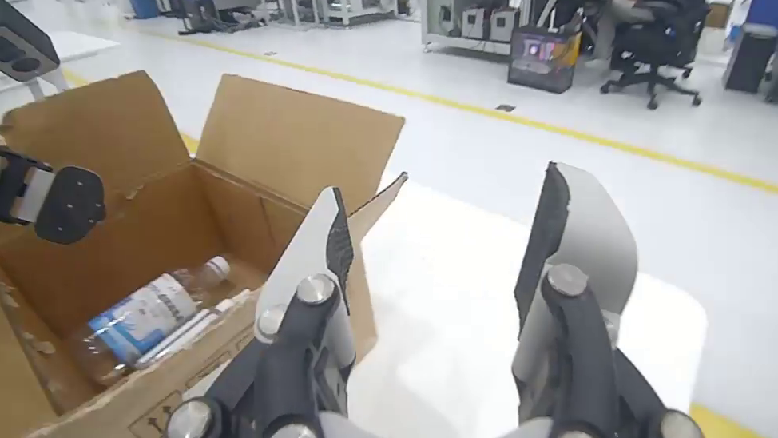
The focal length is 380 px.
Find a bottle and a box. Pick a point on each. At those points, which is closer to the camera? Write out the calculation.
Bottle: pixel (109, 346), depth ~ 38.9 cm
Box: pixel (254, 197), depth ~ 46.0 cm
Depths: 38.9 < 46.0
Closer: bottle
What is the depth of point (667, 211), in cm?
168.2
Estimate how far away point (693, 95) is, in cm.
271.8
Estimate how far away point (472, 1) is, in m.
3.595
